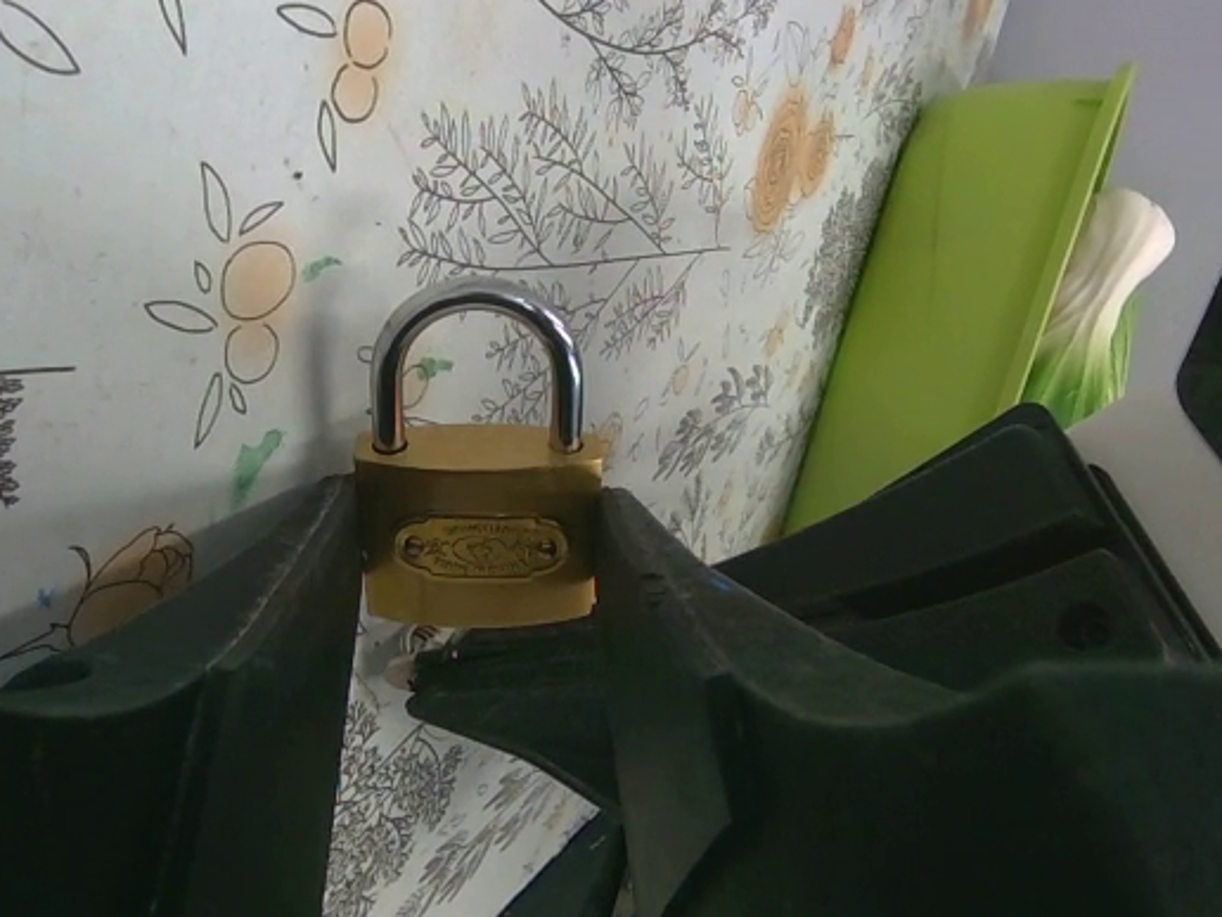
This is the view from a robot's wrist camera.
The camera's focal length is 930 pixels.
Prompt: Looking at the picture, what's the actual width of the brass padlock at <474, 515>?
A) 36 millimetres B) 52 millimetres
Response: A) 36 millimetres

